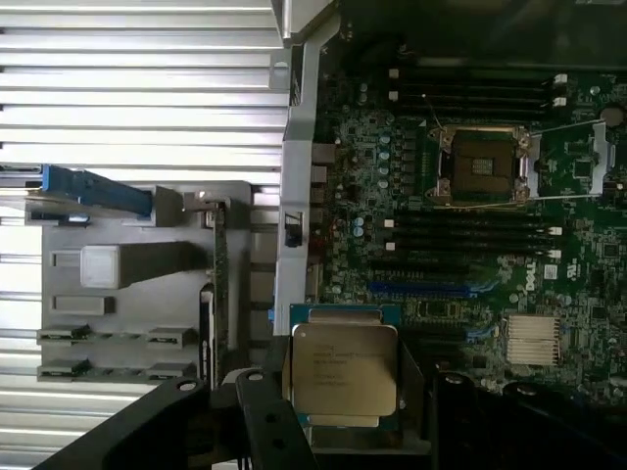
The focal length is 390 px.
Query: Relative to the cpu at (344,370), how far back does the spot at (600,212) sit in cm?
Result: The range offset of the spot at (600,212) beyond the cpu at (344,370) is 21.8 cm.
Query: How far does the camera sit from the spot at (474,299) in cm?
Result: Seen from the camera, the spot at (474,299) lies at a depth of 36.3 cm.
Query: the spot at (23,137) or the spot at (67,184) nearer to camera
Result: Between the spot at (23,137) and the spot at (67,184), the one more in the foreground is the spot at (67,184).
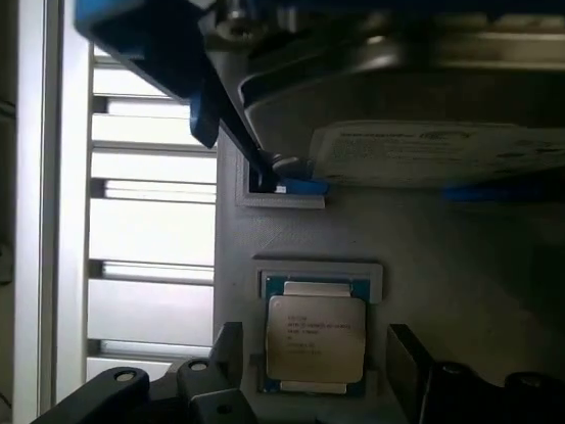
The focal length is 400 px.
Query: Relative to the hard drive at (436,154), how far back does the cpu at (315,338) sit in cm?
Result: The range offset of the cpu at (315,338) beyond the hard drive at (436,154) is 8.2 cm.
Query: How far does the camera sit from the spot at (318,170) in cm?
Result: Seen from the camera, the spot at (318,170) lies at a depth of 12.3 cm.
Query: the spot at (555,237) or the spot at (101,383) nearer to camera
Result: Between the spot at (555,237) and the spot at (101,383), the one more in the foreground is the spot at (101,383).
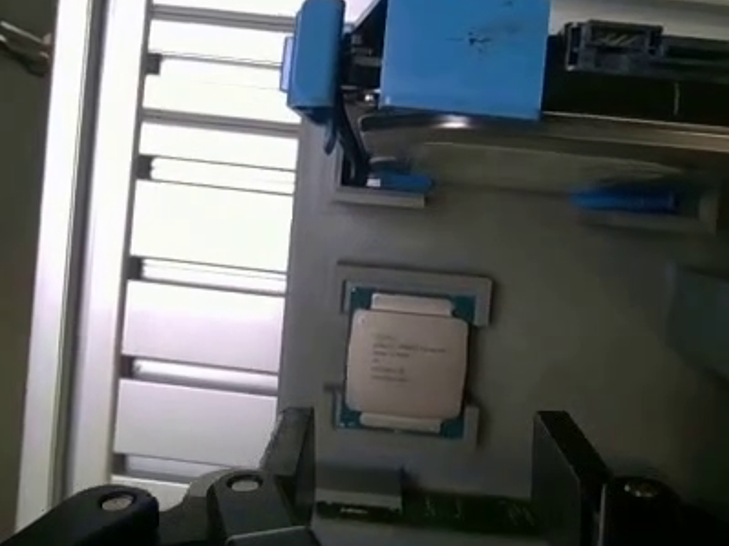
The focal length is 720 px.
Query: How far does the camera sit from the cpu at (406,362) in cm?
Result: Seen from the camera, the cpu at (406,362) lies at a depth of 26.1 cm.
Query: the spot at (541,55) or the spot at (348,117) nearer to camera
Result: Between the spot at (541,55) and the spot at (348,117), the one more in the foreground is the spot at (541,55).
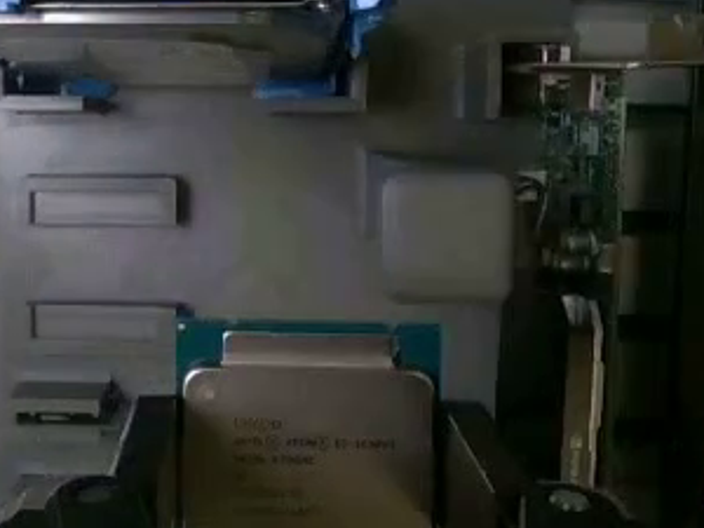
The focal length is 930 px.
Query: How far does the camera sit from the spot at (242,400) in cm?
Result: Seen from the camera, the spot at (242,400) lies at a depth of 14.9 cm.
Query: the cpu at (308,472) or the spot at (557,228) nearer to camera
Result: Between the cpu at (308,472) and the spot at (557,228), the one more in the foreground is the cpu at (308,472).
